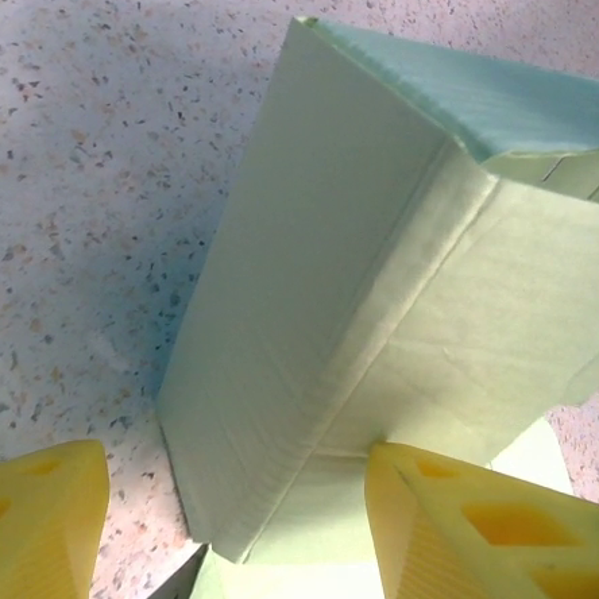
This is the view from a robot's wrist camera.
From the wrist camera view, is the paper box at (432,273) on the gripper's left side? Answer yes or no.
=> no
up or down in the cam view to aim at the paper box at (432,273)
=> up
